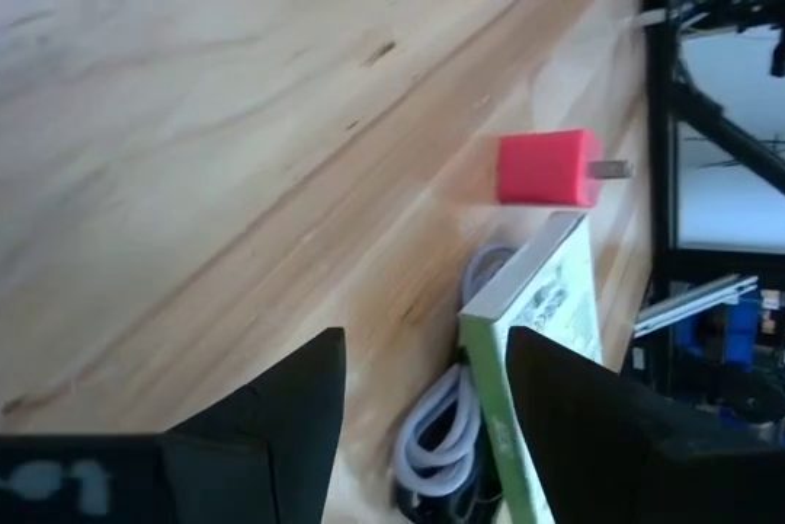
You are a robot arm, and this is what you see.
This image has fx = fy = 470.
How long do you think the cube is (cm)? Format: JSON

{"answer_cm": 5.6}

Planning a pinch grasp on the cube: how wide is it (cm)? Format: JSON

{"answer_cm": 3.3}

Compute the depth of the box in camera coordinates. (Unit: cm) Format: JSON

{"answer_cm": 17.8}

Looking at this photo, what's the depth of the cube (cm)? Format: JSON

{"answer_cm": 20.4}

